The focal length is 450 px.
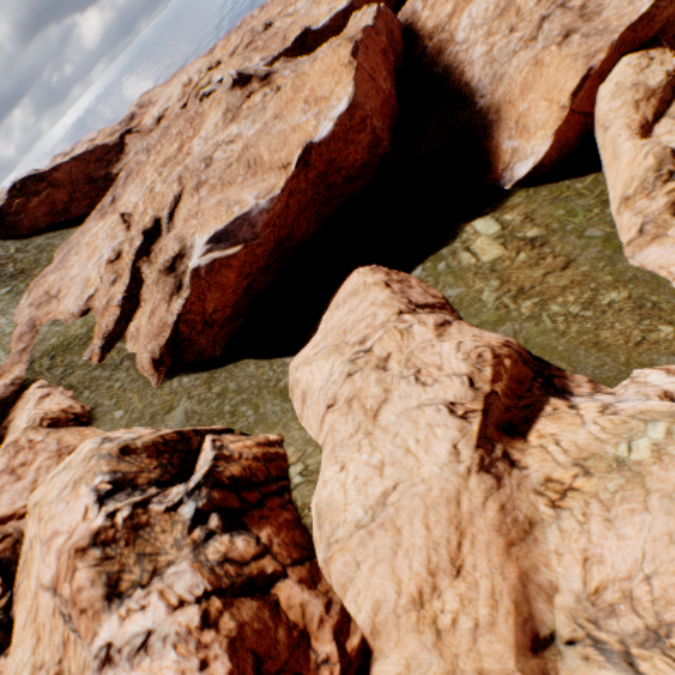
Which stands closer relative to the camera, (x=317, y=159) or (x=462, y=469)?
(x=462, y=469)

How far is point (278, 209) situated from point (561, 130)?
59.2ft

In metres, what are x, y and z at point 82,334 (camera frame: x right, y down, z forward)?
(-20.22, -0.15, 34.19)

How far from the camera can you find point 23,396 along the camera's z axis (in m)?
30.9

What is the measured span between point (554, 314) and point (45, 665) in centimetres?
2619

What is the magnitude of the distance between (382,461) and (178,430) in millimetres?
9651

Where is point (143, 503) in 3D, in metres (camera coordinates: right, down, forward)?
(-7.15, 6.12, 15.44)

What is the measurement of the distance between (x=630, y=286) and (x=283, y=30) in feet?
197

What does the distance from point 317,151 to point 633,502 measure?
2654 cm

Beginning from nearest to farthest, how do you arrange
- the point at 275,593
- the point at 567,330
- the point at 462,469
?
the point at 275,593 < the point at 462,469 < the point at 567,330

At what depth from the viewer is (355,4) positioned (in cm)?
5516

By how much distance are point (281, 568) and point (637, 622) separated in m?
10.1

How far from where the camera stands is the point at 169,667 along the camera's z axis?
11315 millimetres

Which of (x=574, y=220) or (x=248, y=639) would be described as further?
(x=574, y=220)

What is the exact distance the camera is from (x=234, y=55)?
204ft

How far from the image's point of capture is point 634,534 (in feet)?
41.9

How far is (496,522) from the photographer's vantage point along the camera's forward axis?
1452 cm

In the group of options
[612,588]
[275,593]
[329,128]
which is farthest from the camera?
[329,128]

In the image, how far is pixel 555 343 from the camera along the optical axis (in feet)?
70.6

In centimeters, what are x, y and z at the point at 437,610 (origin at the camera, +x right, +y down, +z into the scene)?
(296, 818, 1299)

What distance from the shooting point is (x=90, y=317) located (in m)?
36.0

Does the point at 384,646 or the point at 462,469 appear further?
the point at 462,469

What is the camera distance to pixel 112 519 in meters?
14.9
